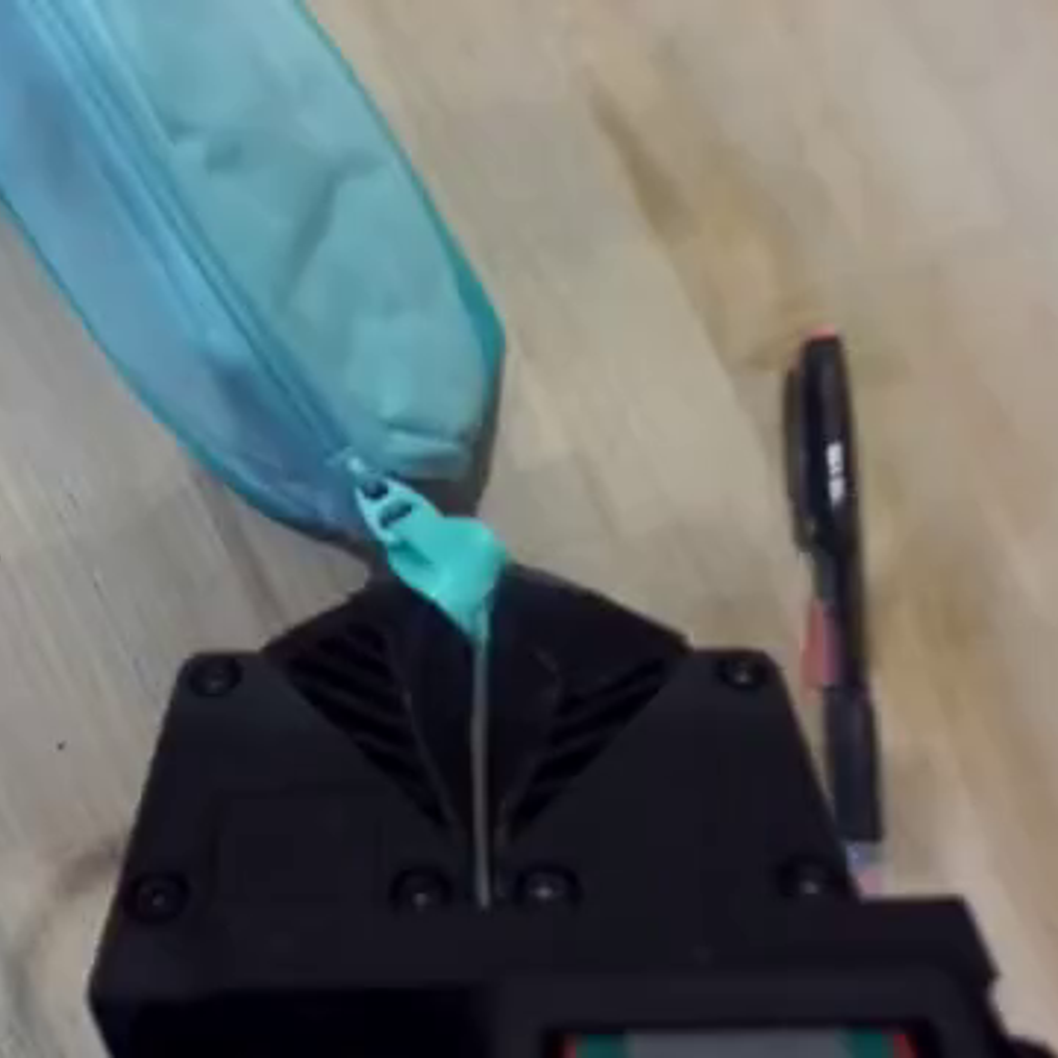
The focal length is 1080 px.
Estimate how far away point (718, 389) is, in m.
0.28
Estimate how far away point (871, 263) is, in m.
0.29
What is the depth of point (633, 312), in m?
0.28
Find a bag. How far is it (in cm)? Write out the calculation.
Pixel: (168, 121)
Endpoints: (75, 306), (375, 109)
Apparent span = √((375 - 75)² + (306 - 109)²) = 359 px
Actual span ≈ 8.1 cm
Distance = focal length × actual span / apparent span = 1080 × 8.1 / 359 = 24.4 cm
